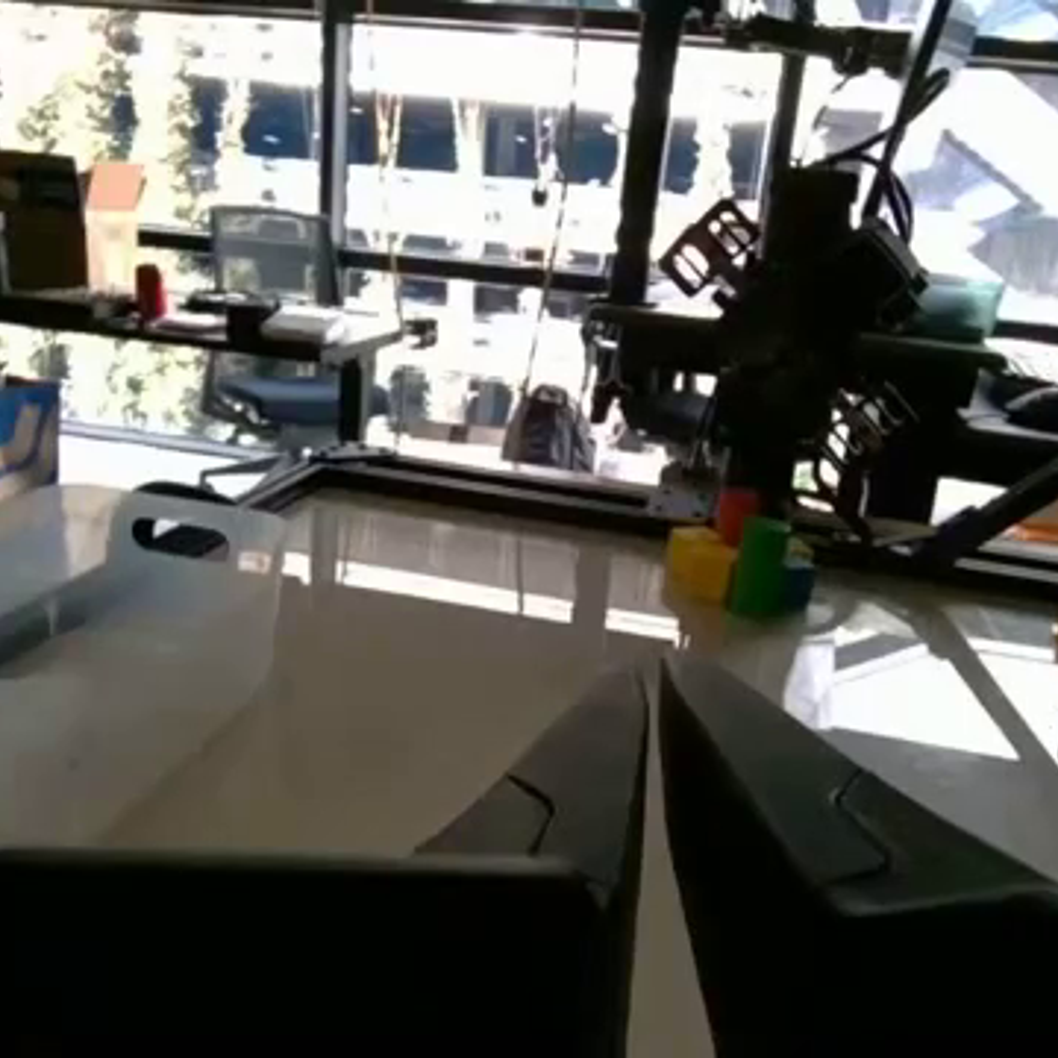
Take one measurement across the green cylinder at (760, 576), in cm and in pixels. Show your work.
True size ≈ 6.7 cm
Endpoints: (753, 617), (770, 518)
Size in the image = √((770 − 753)² + (617 − 518)²) = 100 px
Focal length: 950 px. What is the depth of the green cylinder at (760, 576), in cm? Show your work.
Distance = focal length × true size ÷ size in the image = 950 × 6.7 ÷ 100 = 63.6 cm
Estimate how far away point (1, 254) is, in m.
2.190
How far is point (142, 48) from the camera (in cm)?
338.8
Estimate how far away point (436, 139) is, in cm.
338.6
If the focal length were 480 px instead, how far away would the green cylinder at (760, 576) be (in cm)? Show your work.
Distance = focal length × true size ÷ size in the image = 480 × 6.7 ÷ 100 = 32.2 cm
